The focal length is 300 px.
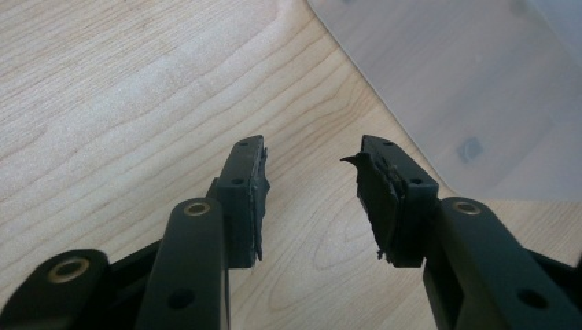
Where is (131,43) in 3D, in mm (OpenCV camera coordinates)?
(-79, -60, 145)

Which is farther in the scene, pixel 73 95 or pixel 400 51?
pixel 400 51

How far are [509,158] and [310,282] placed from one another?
145 mm

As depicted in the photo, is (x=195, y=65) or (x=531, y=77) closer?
(x=195, y=65)

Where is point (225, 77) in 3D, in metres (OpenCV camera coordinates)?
(-0.034, -0.045, 0.153)

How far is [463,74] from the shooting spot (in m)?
0.18

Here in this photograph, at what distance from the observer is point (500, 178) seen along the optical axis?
0.590ft

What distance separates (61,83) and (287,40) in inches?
4.40

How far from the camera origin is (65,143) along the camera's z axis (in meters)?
0.13

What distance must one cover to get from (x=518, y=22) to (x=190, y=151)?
9.03 inches

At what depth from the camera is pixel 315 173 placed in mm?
157

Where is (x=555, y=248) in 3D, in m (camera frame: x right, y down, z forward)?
(0.164, 0.051, 0.184)

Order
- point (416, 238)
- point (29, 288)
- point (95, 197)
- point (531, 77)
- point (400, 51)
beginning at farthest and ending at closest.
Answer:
point (531, 77) > point (400, 51) > point (95, 197) > point (416, 238) > point (29, 288)

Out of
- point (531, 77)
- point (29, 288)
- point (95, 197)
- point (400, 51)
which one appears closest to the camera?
point (29, 288)

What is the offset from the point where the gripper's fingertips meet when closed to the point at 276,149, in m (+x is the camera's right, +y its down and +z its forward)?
(-0.017, -0.010, 0.043)

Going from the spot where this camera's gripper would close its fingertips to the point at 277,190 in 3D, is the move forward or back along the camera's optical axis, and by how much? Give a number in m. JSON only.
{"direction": "forward", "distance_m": 0.040}

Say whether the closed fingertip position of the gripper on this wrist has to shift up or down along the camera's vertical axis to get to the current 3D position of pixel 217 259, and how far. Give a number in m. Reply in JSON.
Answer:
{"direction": "down", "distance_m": 0.017}

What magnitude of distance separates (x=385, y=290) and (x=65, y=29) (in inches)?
8.05

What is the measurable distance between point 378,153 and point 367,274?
0.09 metres

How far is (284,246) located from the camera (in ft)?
0.49

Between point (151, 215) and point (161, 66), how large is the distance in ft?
0.24

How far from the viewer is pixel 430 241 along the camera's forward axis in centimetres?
7.8

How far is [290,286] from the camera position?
147 millimetres

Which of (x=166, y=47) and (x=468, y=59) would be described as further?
(x=468, y=59)

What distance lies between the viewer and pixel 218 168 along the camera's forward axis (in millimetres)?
147

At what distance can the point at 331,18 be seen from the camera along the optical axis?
16.7cm

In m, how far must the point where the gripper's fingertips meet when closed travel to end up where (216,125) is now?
0.06
